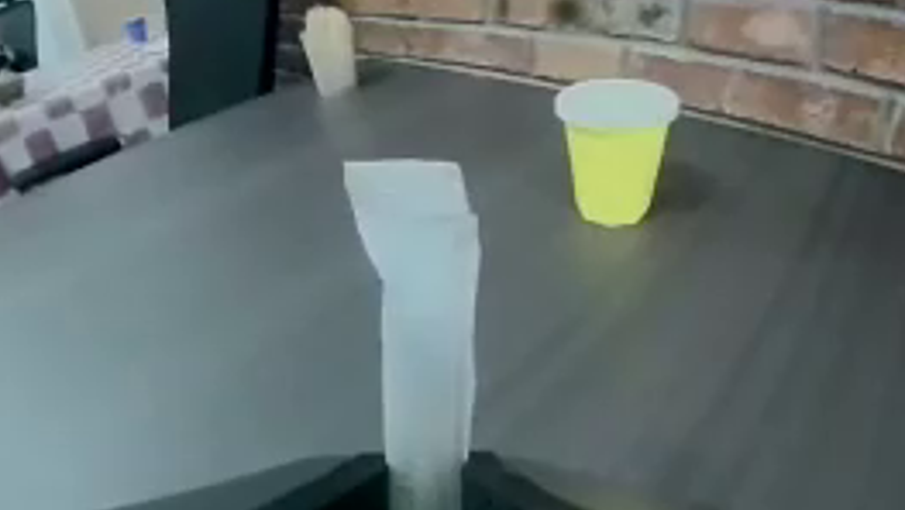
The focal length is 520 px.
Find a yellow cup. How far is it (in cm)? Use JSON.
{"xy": [603, 143], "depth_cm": 28.5}
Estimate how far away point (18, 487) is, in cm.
20.1
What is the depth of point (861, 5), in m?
0.30
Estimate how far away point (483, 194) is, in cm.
37.8
